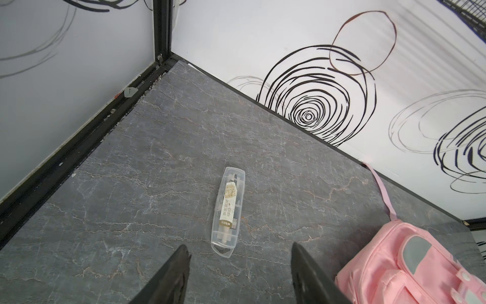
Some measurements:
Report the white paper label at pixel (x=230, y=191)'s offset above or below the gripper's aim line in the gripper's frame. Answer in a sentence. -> The up/down move of the end effector in its own frame that lines it up with the white paper label at pixel (x=230, y=191) is 101 mm down.
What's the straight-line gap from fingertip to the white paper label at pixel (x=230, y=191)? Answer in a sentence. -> The separation between the fingertips and the white paper label at pixel (x=230, y=191) measures 206 mm.
